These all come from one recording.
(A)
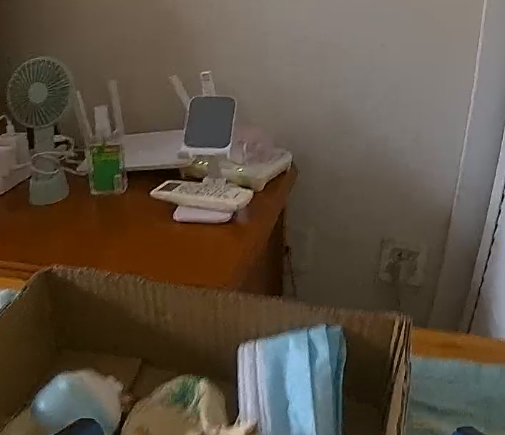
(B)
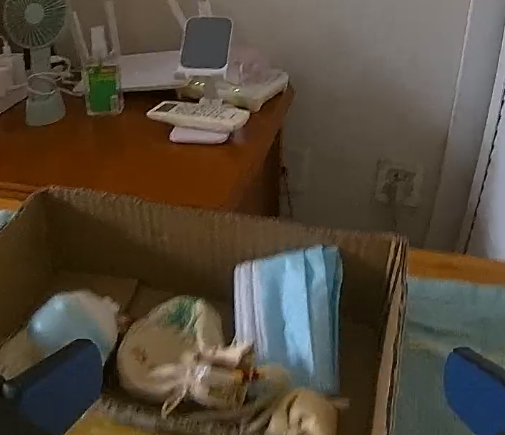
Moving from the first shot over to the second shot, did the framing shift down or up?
Down

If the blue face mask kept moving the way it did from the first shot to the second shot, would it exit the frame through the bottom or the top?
The top

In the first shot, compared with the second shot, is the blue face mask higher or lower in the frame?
Lower

